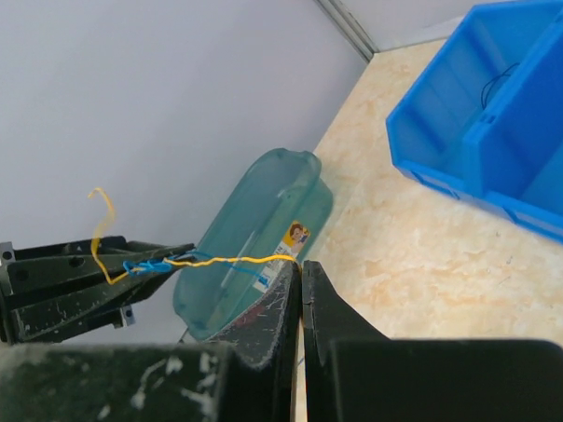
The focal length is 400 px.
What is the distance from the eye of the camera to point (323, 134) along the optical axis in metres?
0.938

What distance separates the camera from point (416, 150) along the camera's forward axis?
0.558 meters

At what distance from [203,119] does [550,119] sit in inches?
23.26

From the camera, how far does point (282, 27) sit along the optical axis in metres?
0.845

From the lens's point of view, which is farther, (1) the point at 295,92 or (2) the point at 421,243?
(1) the point at 295,92

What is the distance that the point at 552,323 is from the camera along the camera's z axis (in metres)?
0.360

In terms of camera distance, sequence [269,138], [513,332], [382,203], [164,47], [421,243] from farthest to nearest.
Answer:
1. [269,138]
2. [164,47]
3. [382,203]
4. [421,243]
5. [513,332]

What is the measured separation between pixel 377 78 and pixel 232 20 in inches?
12.34

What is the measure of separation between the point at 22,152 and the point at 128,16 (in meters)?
0.284

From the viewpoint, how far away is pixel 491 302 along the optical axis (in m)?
0.415

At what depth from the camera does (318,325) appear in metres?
0.085

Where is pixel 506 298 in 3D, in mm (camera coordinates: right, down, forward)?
(238, 92, 405)

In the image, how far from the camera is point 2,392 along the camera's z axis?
33 mm

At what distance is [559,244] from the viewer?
0.392 metres

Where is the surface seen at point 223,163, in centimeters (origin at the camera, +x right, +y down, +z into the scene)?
(-11.6, -9.7, 83.4)

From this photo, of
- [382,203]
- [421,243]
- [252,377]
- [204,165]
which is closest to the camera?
[252,377]

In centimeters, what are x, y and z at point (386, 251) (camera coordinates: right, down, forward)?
(15.0, 5.8, 56.5)

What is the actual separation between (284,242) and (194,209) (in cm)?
25.7

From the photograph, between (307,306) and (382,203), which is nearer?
(307,306)

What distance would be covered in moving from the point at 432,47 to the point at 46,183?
731 mm

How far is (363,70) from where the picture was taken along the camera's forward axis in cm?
96.5

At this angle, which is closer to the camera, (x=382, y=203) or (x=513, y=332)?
(x=513, y=332)

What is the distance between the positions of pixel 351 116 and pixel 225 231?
13.88 inches
